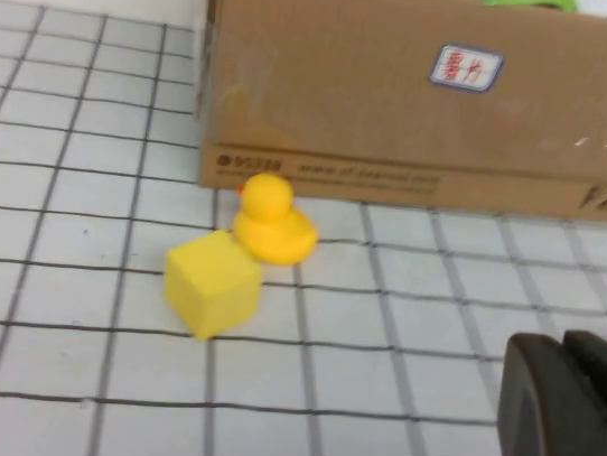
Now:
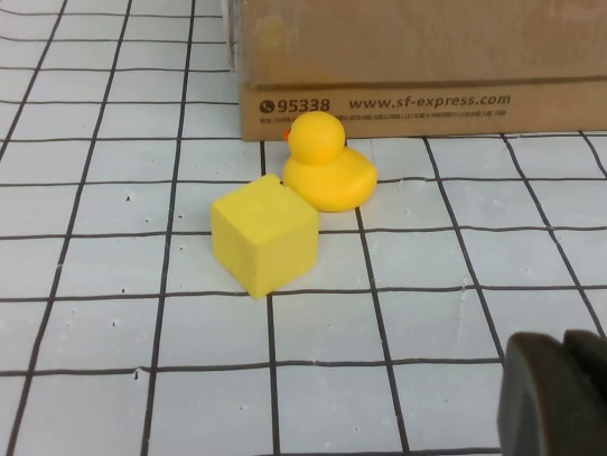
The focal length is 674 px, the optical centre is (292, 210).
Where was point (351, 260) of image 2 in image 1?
[287, 313]
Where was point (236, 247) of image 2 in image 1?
[187, 294]
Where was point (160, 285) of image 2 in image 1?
[111, 319]
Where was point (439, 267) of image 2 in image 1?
[363, 327]
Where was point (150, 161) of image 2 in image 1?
[109, 196]
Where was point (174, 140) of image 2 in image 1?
[133, 177]
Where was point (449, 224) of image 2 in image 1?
[376, 288]
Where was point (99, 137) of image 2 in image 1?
[62, 165]
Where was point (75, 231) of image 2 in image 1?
[33, 258]
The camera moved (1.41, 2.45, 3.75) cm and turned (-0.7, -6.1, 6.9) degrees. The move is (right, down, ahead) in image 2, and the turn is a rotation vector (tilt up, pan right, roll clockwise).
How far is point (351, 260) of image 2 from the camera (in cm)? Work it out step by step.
Same point in image 1: (287, 313)
Lens distortion: small
Without the rotation = (287, 313) rotated by (0.7, 6.1, -6.9) degrees = (371, 301)
Parallax in y = 301 - 260 = 41 px
Pixels from centre = 301 - 210 = 91 px
Depth = (focal length * move down - pixels from centre * move ahead) / parallax = (674 * 2.45 - 91 * 3.75) / 41 = (1651.3 - 341.25) / 41 = 1310.05 / 41 = 32.0 cm
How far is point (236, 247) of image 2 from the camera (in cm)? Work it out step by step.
Same point in image 1: (187, 294)
Lens distortion: small
Without the rotation = (187, 294) rotated by (0.7, 6.1, -6.9) degrees = (270, 292)
Parallax in y = 292 - 247 = 45 px
Pixels from centre = 292 - 210 = 82 px
Depth = (focal length * move down - pixels from centre * move ahead) / parallax = (674 * 2.45 - 82 * 3.75) / 45 = (1651.3 - 307.5) / 45 = 1343.8 / 45 = 29.9 cm
